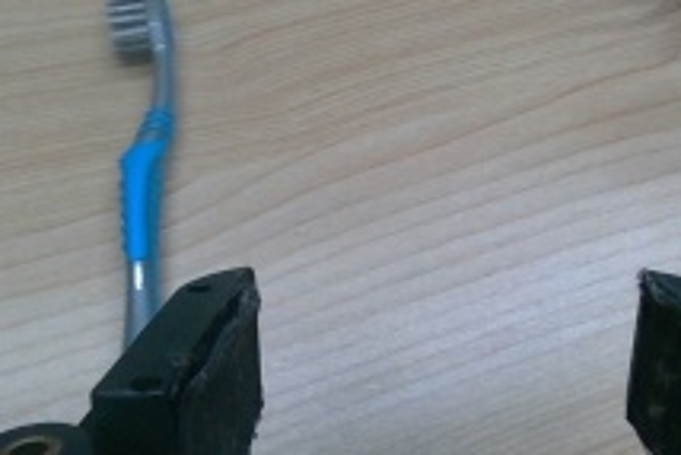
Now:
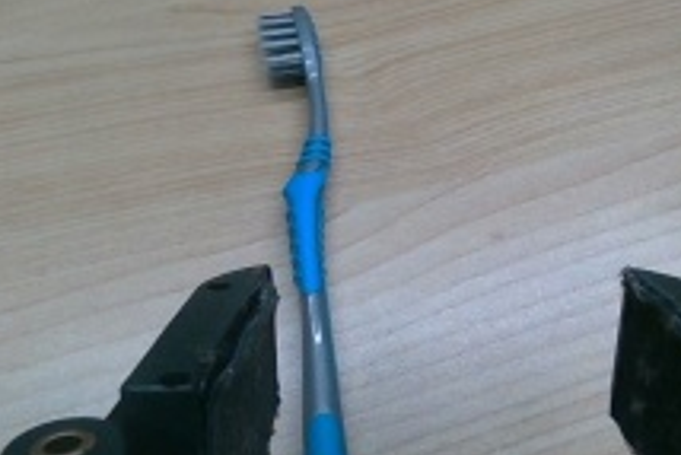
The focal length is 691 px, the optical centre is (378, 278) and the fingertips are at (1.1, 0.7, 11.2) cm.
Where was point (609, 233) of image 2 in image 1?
[459, 195]
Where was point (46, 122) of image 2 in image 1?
out of view
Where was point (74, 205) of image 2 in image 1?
out of view
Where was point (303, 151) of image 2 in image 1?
[143, 122]
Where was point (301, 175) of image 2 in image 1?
[138, 146]
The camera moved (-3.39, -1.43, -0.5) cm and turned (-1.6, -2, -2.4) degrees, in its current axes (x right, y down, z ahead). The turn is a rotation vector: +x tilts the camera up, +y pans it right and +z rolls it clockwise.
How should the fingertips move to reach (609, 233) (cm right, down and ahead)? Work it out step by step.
In image 1: (459, 195)
Lens distortion: small
Corrected for the turn = (459, 195) rotated by (1.6, 2, 2.4) degrees = (488, 179)
Disparity in x = 488 - 609 = -121 px
Pixels from centre = 488 - 378 = 110 px
Depth = (focal length * move right - pixels from centre * move ahead) / disparity = (691 * (-3.39) - 110 * (-0.5)) / (-121) = (-2342.49 - (-55)) / (-121) = -2287.49 / (-121) = 18.9 cm
Right of the camera = (x - centre x) * depth / focal length = (609 - 378) * 18.9 / 691 = 6.3 cm
Down from the camera = (y - centre y) * depth / focal length = (233 - 278) * 18.9 / 691 = -1.2 cm
From the fingertips = (right, down, depth) - fingertips = (6.3, -1.2, 18.9) - (1.1, 0.7, 11.2) = (5.2, -1.9, 7.7) cm
Between the fingers? no
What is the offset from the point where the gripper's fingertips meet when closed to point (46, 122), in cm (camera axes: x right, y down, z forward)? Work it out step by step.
In image 1: out of view, so can't triangulate
Depth ≈ 20.3 cm
Right of the camera = (x - centre x) * depth / focal length = (46 - 378) * 20.3 / 691 = -9.8 cm
Down from the camera = (y - centre y) * depth / focal length = (122 - 278) * 20.3 / 691 = -4.6 cm
From the fingertips = (right, down, depth) - fingertips = (-9.8, -4.6, 20.3) - (1.1, 0.7, 11.2) = (-10.9, -5.3, 9.1) cm
Between the fingers? no
